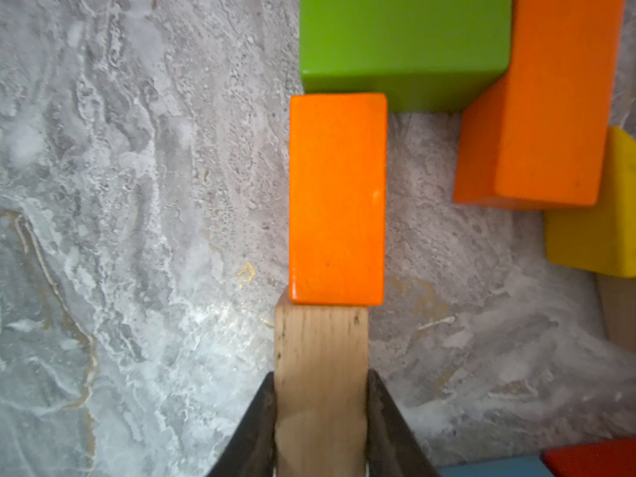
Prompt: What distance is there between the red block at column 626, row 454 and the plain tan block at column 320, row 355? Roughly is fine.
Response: The distance from the red block at column 626, row 454 to the plain tan block at column 320, row 355 is 0.12 metres.

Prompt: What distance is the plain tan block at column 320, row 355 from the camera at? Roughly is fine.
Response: From where the picture was taken, the plain tan block at column 320, row 355 is about 0.08 metres away.

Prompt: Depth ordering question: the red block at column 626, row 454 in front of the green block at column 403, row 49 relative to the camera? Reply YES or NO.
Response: NO.

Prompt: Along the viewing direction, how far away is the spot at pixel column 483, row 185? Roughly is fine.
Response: The spot at pixel column 483, row 185 is at a depth of 0.08 metres.

